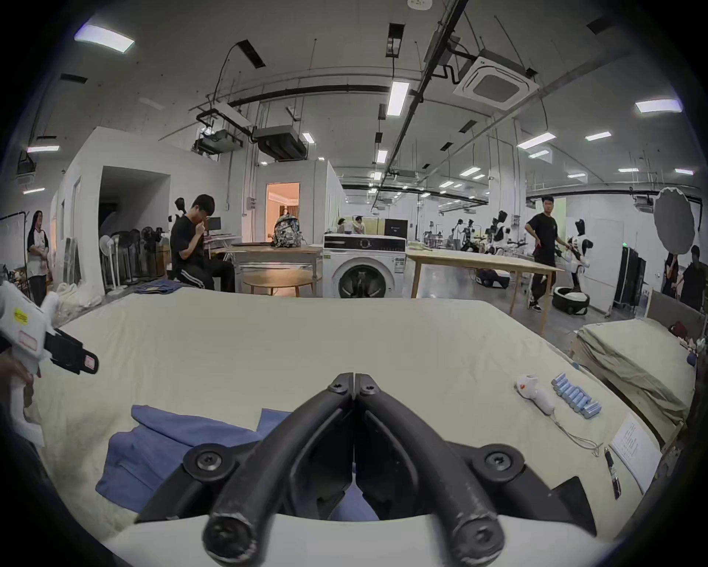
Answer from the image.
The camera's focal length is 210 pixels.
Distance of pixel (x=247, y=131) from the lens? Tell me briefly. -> Roughly 13.8 ft from the viewpoint.
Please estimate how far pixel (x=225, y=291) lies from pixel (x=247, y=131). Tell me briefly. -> Around 16.3 ft, point to point.
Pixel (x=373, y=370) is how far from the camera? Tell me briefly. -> About 1.6 ft from the camera.
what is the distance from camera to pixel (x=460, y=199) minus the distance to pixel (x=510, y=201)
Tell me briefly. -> 7.4 ft behind.
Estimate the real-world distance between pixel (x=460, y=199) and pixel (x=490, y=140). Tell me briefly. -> 9.0 ft
